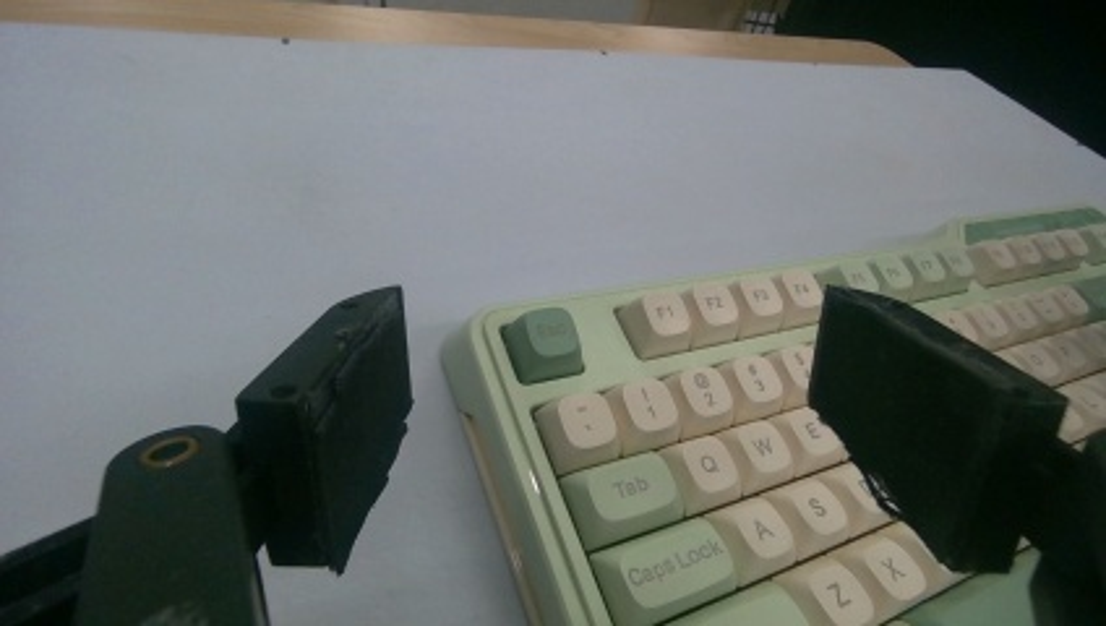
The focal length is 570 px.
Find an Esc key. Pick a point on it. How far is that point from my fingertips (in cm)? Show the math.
Where the fingertips would meet: at (603, 323), depth ≈ 11.2 cm
Esc key: at (546, 342), depth ≈ 15.2 cm
Forward = object depth − fingertip depth = 15.2 − 11.2 = 4.0 cm
Right of the fingertips ≈ -1.2 cm
Down from the fingertips ≈ 0.6 cm
Total distance = √(forward² + right² + down²) = √(4.0² + (-1.2)² + 0.6²) = 4.2 cm
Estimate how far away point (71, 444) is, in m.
0.146
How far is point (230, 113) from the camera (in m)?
0.253
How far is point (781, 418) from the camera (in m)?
0.161
